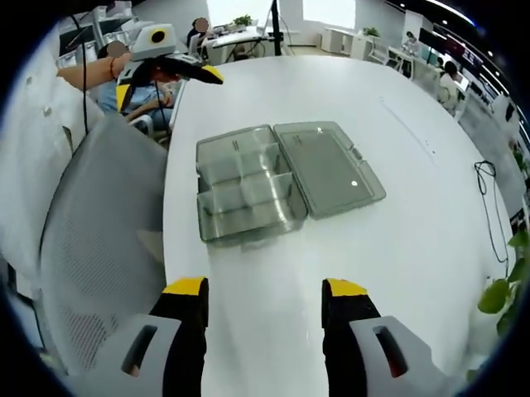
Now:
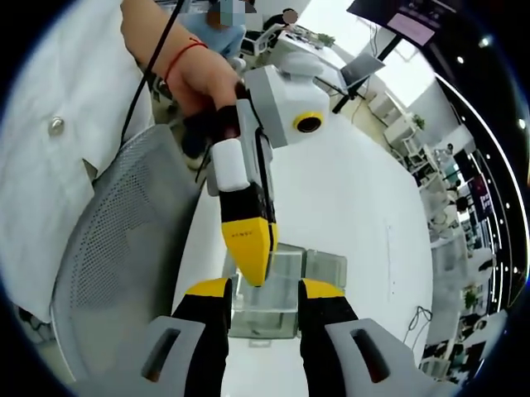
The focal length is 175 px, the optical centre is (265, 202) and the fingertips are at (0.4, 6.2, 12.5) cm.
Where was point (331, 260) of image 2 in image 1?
[318, 130]
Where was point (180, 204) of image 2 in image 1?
[156, 168]
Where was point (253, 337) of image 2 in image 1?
[246, 235]
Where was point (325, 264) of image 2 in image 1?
[312, 137]
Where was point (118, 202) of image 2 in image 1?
[91, 184]
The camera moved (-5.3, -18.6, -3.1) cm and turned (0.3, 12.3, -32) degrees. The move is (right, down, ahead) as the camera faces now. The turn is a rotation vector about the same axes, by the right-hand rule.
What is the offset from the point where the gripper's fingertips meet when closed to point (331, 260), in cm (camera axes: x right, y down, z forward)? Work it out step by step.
Match in image 1: (318, 130)
Lens distortion: too large to triangulate
Depth: about 31.8 cm
Right of the camera: about 13.1 cm
Down from the camera: about 11.6 cm
From the fingertips = (right, down, depth) - fingertips = (13.1, 11.6, 31.8) - (0.4, 6.2, 12.5) = (12.7, 5.4, 19.3) cm
Would the fingertips close on that exact spot? no
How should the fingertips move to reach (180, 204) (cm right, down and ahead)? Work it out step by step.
Match in image 1: (156, 168)
Lens distortion: too large to triangulate
Depth: about 26.5 cm
Right of the camera: about -13.9 cm
Down from the camera: about 0.4 cm
From the fingertips = (right, down, depth) - fingertips = (-13.9, 0.4, 26.5) - (0.4, 6.2, 12.5) = (-14.3, -5.8, 14.0) cm
Would the fingertips close on that exact spot? no
